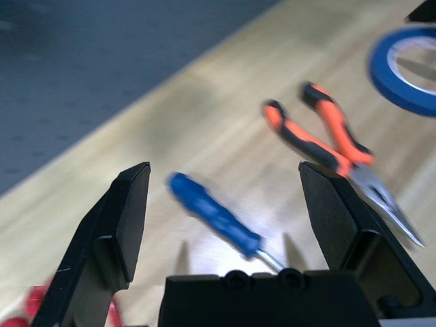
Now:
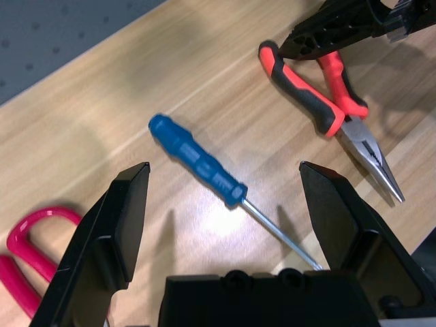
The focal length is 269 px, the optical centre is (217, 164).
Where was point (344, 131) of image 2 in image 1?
[350, 177]
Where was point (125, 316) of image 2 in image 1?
out of view
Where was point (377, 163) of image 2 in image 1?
[387, 206]
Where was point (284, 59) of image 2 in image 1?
[286, 114]
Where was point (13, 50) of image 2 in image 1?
[53, 125]
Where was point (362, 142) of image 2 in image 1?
[370, 188]
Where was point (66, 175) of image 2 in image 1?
hidden
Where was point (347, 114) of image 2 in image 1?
[352, 162]
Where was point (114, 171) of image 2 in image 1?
hidden
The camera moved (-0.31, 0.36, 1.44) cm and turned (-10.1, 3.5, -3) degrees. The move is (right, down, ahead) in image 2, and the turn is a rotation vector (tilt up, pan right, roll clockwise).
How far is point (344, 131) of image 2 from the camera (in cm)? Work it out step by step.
In image 1: (350, 177)
Lens distortion: small
With the camera's turn undone = (350, 177) rotated by (10.1, -3.5, 3) degrees = (331, 136)
Disparity in x = 331 - 344 = -13 px
Pixels from centre = 331 - 217 = 114 px
Depth = (focal length * move right - pixels from centre * move ahead) / disparity = (269 * (-0.31) - 114 * 1.44) / (-13) = (-83.39 - 164.16) / (-13) = -247.55 / (-13) = 19.0 cm
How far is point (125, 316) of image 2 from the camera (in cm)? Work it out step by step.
In image 1: out of view, so can't triangulate
Depth by eye ~ 17.3 cm
